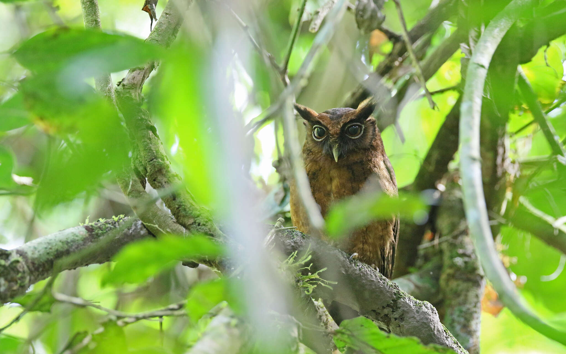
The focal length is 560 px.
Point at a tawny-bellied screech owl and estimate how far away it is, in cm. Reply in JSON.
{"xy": [348, 175], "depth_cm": 57.9}
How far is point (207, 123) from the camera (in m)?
0.24
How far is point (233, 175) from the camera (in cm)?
24.1
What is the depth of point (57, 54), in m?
0.26
